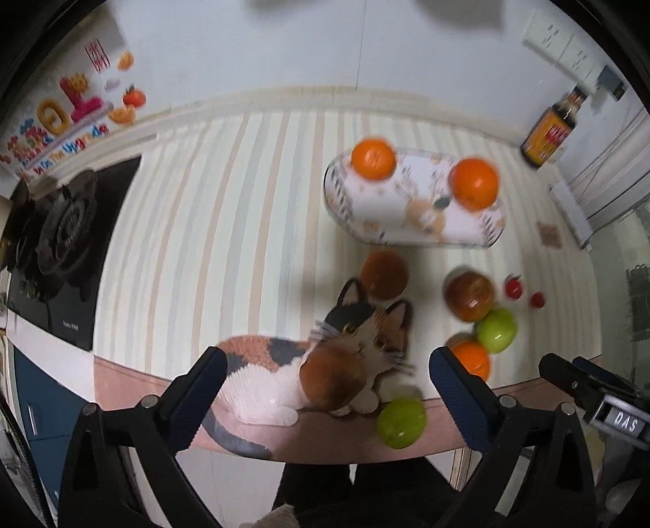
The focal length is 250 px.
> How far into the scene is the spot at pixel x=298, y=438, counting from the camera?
24.7 cm.
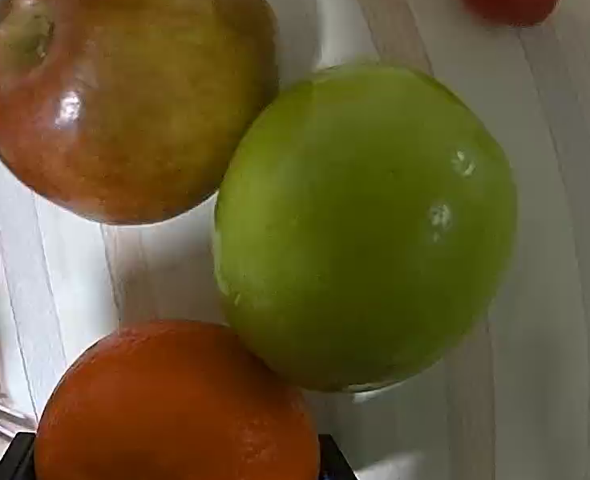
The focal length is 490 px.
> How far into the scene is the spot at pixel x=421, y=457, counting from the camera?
11.8 cm.
